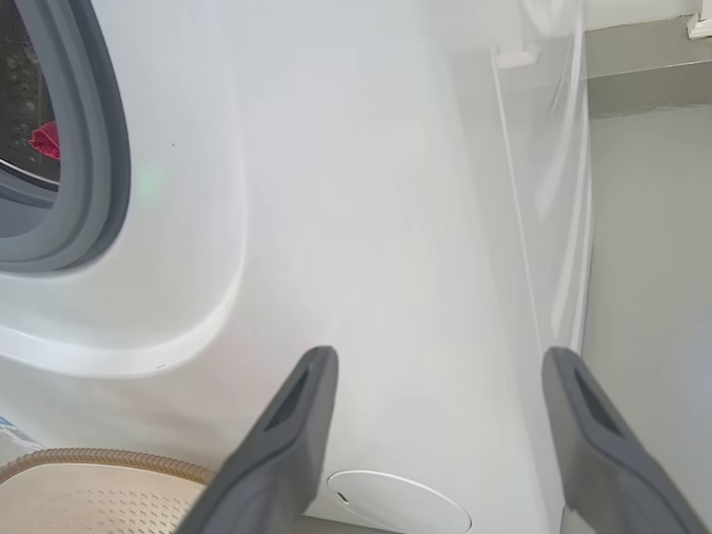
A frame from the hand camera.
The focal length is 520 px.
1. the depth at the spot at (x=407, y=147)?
Looks like 153 millimetres.
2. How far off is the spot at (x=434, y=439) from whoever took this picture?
About 262 millimetres.
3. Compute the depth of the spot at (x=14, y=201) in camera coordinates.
I'd say 334 millimetres.
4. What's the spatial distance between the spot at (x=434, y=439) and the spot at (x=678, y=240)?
Close to 442 millimetres.
